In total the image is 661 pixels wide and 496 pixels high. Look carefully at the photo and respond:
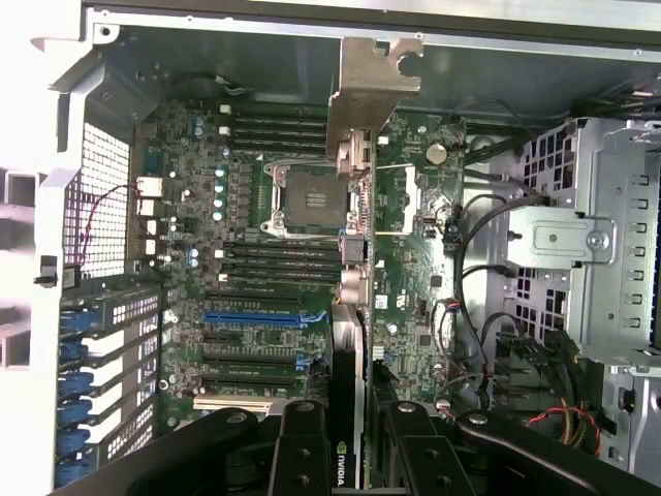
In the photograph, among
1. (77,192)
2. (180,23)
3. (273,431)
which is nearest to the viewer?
(273,431)

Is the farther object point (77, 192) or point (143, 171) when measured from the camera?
point (143, 171)

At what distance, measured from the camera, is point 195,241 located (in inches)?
15.31

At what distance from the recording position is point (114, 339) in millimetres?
302

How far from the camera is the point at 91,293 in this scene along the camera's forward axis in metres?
0.297

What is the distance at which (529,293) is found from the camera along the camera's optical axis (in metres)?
0.385

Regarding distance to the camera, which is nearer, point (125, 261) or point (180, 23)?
point (180, 23)

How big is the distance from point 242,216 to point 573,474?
0.342 metres

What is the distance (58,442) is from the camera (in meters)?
0.264

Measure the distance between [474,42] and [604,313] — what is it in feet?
0.764

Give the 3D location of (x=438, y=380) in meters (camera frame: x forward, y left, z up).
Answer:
(0.398, -0.107, -0.126)

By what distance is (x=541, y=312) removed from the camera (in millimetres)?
362

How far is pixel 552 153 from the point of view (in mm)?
357

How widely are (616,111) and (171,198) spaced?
387 millimetres

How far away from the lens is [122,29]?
0.799 feet

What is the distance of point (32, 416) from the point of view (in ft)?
0.785

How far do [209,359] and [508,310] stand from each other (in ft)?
0.986

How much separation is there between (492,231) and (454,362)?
135mm

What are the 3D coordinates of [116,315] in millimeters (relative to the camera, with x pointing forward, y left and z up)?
(300, 158, -47)

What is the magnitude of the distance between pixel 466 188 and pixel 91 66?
0.327m

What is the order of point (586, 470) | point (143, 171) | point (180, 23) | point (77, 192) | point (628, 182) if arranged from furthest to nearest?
1. point (143, 171)
2. point (628, 182)
3. point (77, 192)
4. point (180, 23)
5. point (586, 470)

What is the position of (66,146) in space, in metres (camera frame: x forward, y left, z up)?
(0.255, 0.167, 0.067)

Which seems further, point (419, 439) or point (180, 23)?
point (180, 23)
